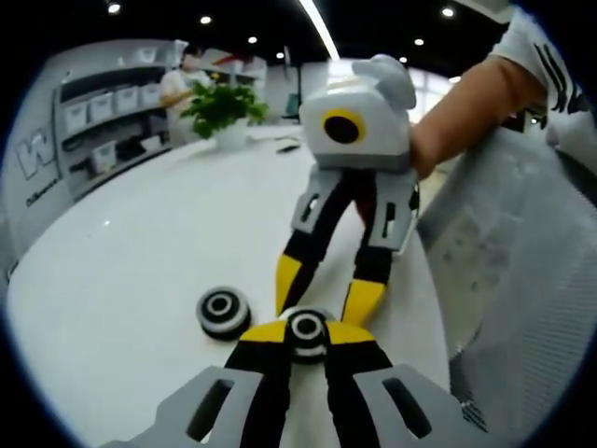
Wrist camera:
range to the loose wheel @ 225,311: 126 millimetres
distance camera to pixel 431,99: 3462 millimetres
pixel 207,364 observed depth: 107 millimetres
